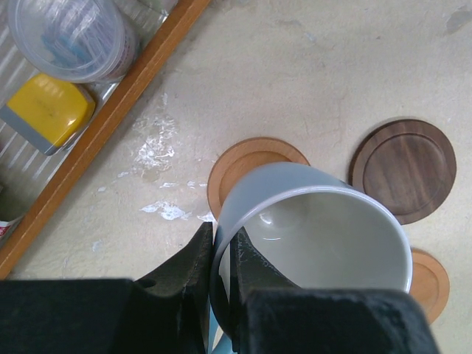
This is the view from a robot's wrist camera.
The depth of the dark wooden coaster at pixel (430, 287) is 0.262 m.
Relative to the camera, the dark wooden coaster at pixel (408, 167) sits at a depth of 0.236 m.
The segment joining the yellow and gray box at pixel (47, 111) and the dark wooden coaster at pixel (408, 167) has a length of 0.280 m.
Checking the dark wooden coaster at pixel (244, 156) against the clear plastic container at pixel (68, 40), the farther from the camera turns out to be the dark wooden coaster.
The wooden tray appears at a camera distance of 0.190 m.
